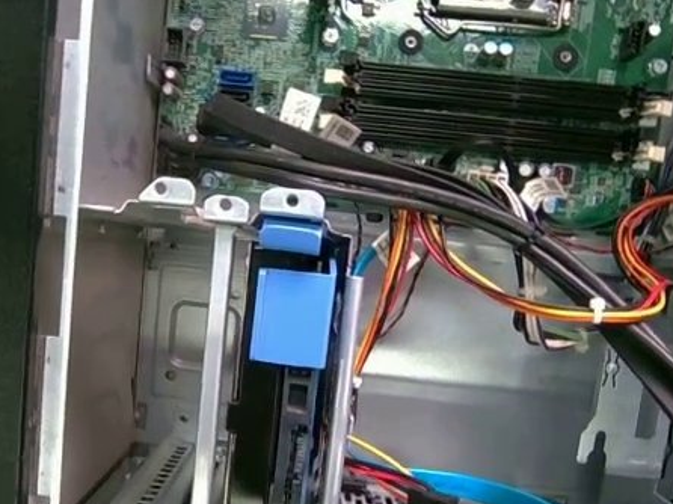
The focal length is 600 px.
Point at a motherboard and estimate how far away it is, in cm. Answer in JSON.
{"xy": [528, 50], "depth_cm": 28.9}
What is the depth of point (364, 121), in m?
0.291
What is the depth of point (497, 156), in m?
0.288
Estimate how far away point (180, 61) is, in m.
0.290
